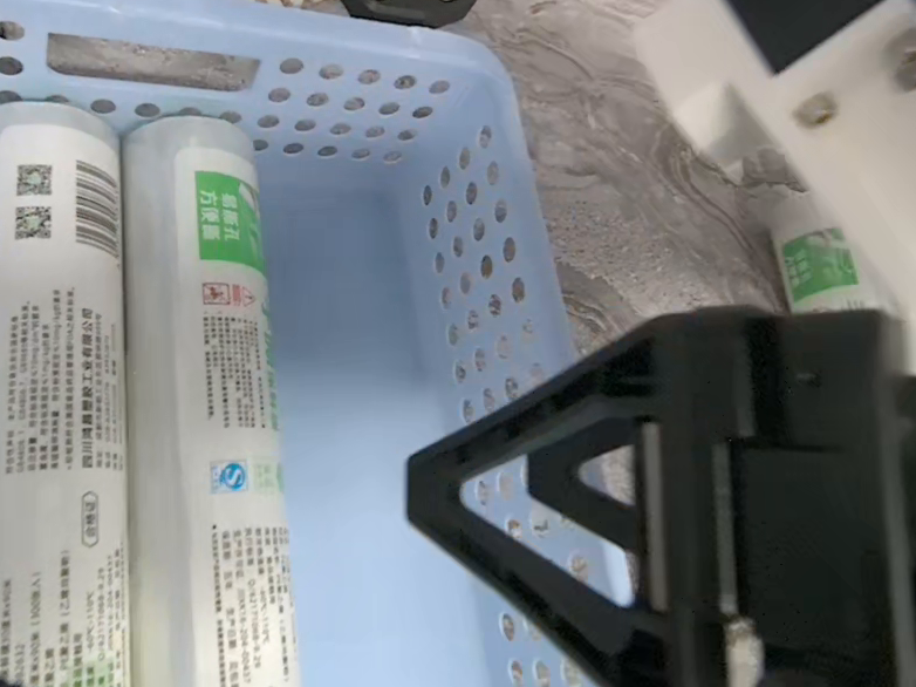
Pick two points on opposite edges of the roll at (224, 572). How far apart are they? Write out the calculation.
Physical size ≈ 4.6 cm
Edges: (131, 578), (289, 568)
Size in pixels = √((289 - 131)² + (578 - 568)²) = 158 px
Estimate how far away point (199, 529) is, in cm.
23.4
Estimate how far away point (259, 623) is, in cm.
23.3
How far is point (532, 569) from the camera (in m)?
0.158
